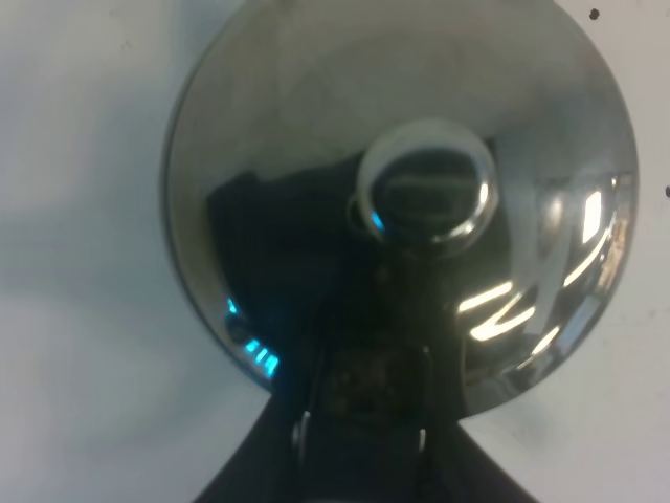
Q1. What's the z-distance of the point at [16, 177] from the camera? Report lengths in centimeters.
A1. 19.9 centimeters

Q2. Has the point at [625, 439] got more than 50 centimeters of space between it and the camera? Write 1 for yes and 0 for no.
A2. 0

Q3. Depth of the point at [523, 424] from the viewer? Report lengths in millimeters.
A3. 195 millimeters

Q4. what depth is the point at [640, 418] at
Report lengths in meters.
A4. 0.193 meters

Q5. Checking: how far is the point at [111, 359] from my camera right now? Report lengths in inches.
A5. 7.9 inches

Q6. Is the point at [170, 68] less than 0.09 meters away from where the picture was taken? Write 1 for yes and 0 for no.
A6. 0

